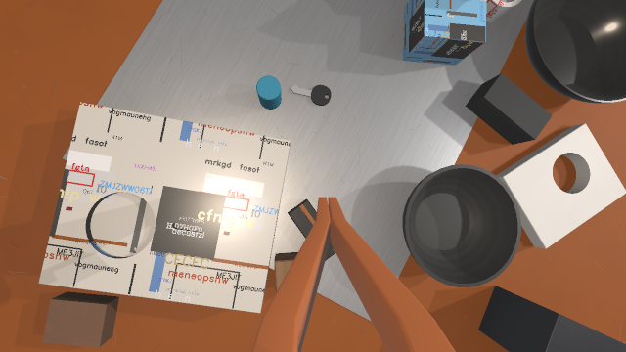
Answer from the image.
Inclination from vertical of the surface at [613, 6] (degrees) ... 41°
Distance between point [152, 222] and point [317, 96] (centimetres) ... 17 centimetres
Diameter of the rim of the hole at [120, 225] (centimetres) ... 5 centimetres
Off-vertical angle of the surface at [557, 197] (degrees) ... 90°
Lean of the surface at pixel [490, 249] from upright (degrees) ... 30°
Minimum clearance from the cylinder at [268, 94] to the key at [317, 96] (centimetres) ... 1 centimetre
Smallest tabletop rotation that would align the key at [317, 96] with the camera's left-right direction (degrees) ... 3°
